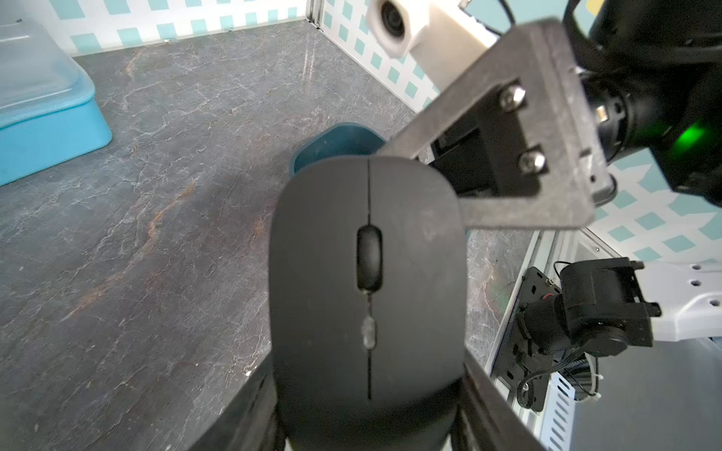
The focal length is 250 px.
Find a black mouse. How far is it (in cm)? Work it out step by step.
Position in the image: (367, 260)
Opposite edges: (269, 303), (465, 303)
Size in pixels = 465 − 269 = 196 px
True size ≈ 5.4 cm
Depth = focal length × true size ÷ size in pixels = 250 × 5.4 ÷ 196 = 6.9 cm
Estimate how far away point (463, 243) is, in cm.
7.2
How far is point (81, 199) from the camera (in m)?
0.280
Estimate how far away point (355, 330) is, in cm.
6.9
